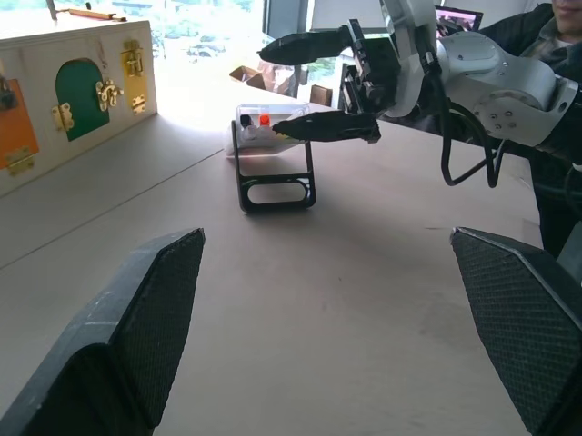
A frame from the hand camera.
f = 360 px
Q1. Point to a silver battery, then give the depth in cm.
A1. No silver battery in this image

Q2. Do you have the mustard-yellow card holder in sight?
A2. Nope

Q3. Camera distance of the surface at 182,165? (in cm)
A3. 40.5 cm

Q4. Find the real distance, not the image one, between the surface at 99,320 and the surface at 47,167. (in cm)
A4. 36.3 cm

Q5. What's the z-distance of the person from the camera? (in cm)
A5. 89.0 cm

